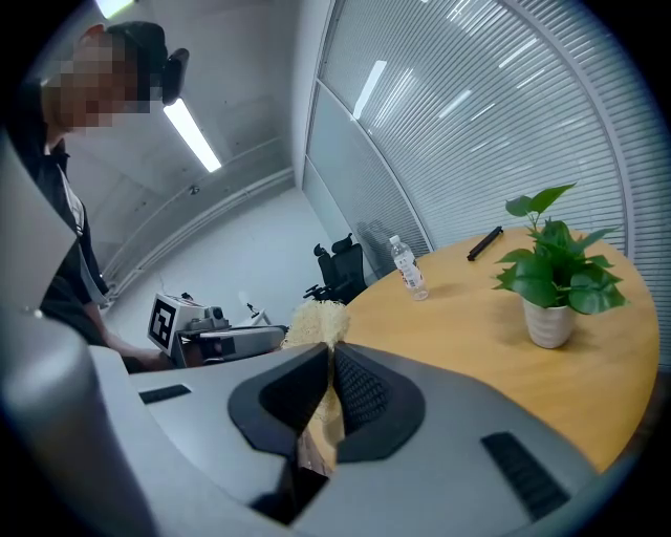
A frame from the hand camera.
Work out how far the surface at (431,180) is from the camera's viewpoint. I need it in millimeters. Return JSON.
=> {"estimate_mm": 772}
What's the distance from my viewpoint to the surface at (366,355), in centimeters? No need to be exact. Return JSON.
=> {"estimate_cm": 8}
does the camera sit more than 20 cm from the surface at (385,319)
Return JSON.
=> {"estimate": true}
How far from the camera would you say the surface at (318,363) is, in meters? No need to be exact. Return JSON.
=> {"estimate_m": 0.09}
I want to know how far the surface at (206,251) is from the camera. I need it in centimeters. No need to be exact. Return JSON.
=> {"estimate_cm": 282}
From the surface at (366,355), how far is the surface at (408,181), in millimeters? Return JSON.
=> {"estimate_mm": 1148}
